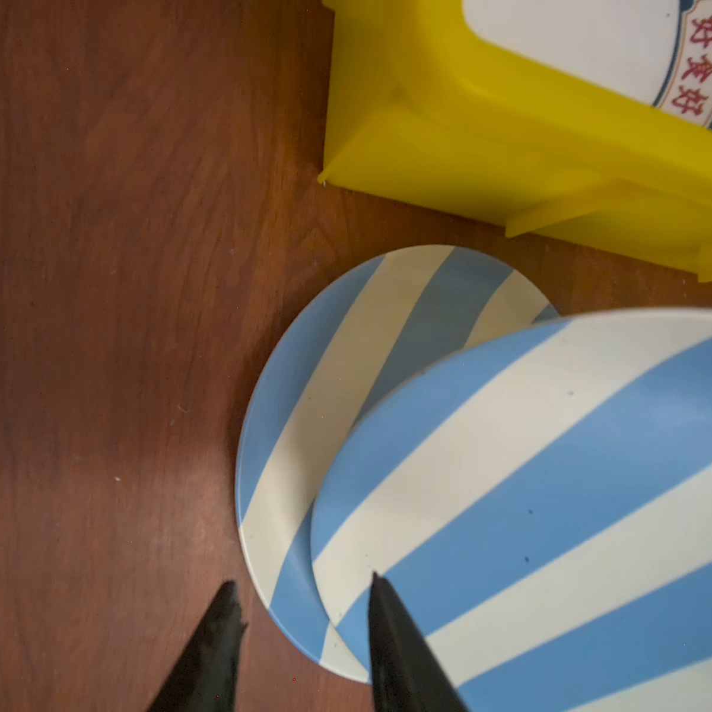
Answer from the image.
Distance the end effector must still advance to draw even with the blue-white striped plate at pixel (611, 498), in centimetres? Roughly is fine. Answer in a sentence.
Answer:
Along the tool axis, the blue-white striped plate at pixel (611, 498) sits beyond the tool tip by 4 centimetres.
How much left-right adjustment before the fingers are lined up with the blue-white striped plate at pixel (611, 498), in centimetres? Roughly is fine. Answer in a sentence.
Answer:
To be in line with the blue-white striped plate at pixel (611, 498), the fingertips should slide 10 centimetres right.
